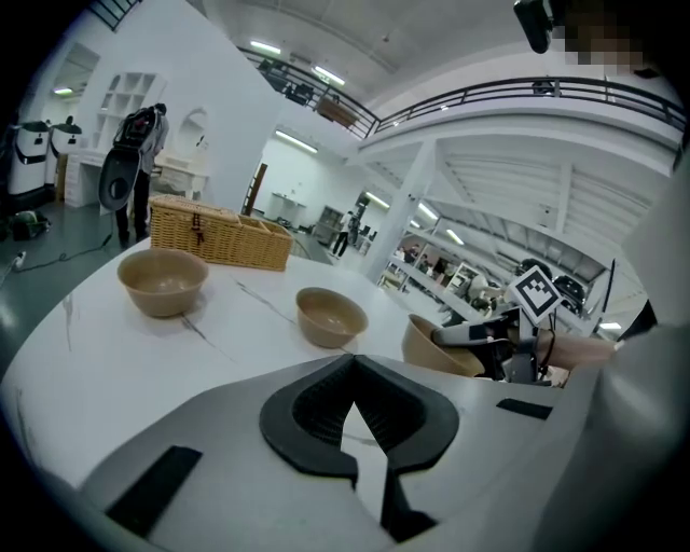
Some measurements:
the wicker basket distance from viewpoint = 0.26 metres
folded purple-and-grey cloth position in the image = Not visible
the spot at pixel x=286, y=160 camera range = 3.96 metres
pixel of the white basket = Not in frame
